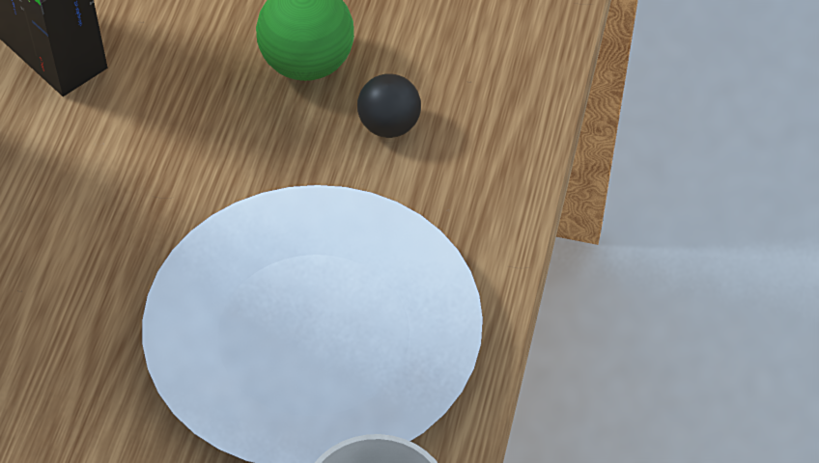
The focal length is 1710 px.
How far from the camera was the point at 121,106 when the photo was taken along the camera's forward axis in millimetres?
1165

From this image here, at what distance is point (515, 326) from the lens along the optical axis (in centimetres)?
106.1

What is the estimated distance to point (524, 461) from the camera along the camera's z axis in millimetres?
1694

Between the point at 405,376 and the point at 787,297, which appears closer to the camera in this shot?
the point at 405,376

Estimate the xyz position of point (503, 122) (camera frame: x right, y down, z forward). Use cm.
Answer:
(6.4, -7.4, 115.8)

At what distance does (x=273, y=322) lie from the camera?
1.057 metres

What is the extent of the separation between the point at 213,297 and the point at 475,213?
180 mm

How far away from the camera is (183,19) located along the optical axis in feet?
3.981

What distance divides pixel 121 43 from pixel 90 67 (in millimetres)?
38

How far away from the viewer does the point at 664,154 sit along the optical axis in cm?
192.6

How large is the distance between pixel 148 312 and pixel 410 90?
23.0 centimetres

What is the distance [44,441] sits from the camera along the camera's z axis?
1011mm

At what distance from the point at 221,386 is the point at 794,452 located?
84.8 centimetres

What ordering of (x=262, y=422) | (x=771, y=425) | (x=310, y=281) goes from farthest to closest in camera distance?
(x=771, y=425)
(x=310, y=281)
(x=262, y=422)

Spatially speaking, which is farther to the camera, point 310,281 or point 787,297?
point 787,297

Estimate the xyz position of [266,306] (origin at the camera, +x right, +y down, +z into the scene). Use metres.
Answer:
(-0.089, 0.047, 1.064)

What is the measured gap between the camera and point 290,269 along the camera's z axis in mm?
1080

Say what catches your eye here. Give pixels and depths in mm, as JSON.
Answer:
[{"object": "ball", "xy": [304, 37], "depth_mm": 1129}]
